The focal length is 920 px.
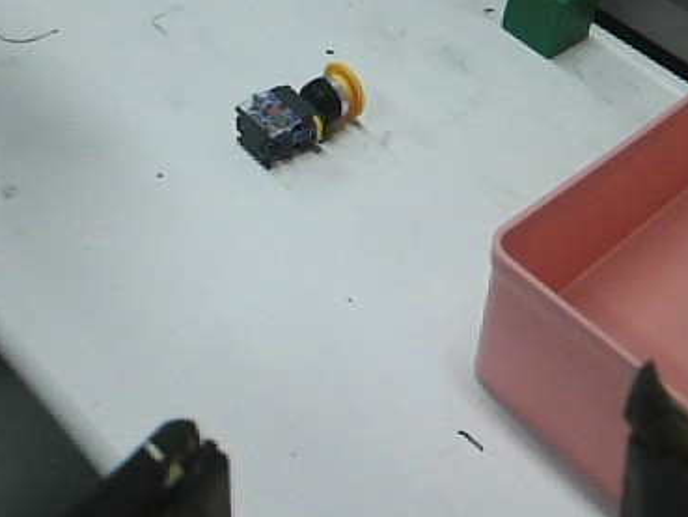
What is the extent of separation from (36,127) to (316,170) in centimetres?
16.7

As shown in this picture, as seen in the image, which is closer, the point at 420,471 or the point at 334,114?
the point at 420,471

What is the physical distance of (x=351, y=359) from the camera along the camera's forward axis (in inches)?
18.76

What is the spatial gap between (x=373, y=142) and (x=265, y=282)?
0.14m

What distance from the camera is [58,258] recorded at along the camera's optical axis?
49.9 cm

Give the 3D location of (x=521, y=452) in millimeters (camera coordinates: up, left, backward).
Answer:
(-95, -87, -449)

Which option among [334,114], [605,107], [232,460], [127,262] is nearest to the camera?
[232,460]

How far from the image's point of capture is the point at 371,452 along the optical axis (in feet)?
1.45

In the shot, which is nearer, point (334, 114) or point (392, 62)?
point (334, 114)

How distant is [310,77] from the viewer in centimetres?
61.9

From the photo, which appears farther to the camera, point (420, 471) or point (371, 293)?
point (371, 293)

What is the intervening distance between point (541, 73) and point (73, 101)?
318 millimetres

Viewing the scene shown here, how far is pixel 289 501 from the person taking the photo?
1.393ft

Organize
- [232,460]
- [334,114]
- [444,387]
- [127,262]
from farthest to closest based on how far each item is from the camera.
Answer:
[334,114]
[127,262]
[444,387]
[232,460]

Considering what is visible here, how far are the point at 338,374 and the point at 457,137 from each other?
202mm

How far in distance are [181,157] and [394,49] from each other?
183 millimetres

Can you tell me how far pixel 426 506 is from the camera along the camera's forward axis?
42.8cm

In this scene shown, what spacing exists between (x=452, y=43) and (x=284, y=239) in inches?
8.98

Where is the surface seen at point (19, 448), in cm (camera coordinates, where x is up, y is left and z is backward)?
(-24.3, 41.5, -122.6)

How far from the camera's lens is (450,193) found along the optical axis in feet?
1.84

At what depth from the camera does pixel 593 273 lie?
1.714ft

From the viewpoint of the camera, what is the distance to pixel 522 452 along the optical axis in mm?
450

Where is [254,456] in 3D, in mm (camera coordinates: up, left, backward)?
(-92, 41, -437)
